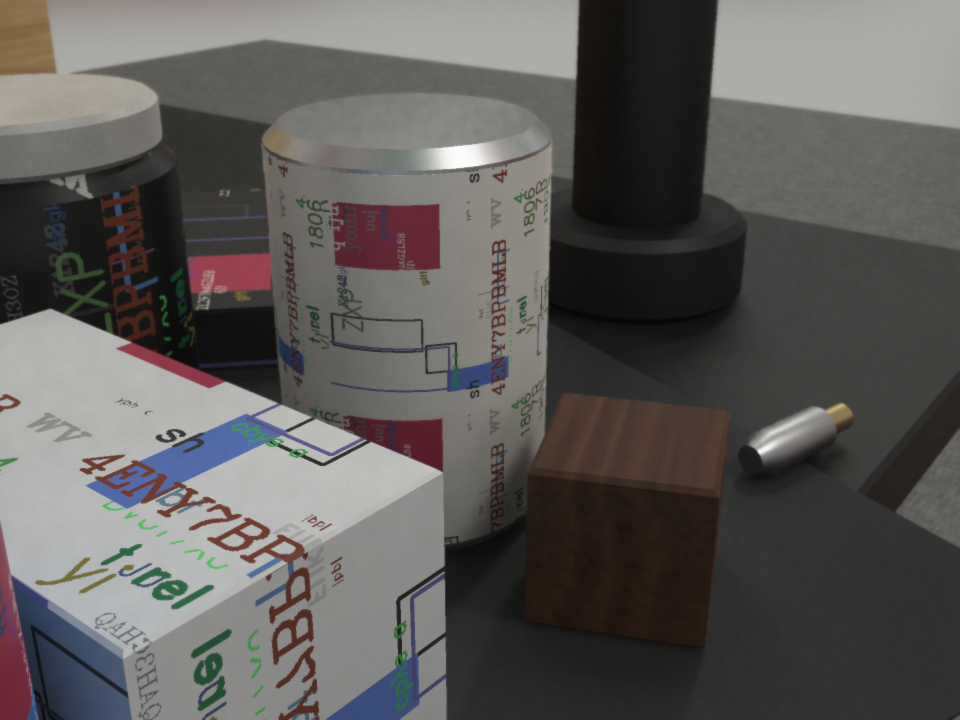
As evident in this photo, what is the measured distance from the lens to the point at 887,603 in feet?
0.958

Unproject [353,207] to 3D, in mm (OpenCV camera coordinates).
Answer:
(-29, -35, 270)

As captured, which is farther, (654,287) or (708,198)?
(708,198)

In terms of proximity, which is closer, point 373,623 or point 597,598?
point 373,623

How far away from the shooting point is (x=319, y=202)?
274 mm

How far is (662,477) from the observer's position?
263 mm

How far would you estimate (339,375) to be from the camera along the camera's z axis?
290 millimetres

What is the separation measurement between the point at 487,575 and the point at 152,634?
142 mm

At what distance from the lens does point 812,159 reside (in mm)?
3954

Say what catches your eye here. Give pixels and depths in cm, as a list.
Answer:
- block (625, 518): 26.5 cm
- plug (793, 439): 34.7 cm

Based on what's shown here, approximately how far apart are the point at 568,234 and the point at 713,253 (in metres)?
0.057

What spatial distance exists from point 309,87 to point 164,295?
4.970 metres

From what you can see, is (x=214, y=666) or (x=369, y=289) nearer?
(x=214, y=666)

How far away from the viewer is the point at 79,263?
30.8 cm

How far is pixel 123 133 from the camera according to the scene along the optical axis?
0.311 metres

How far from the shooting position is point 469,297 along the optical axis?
11.09 inches

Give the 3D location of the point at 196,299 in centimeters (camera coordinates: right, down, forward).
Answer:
(-10.2, -2.2, 42.0)

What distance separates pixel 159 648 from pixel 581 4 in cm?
34.4
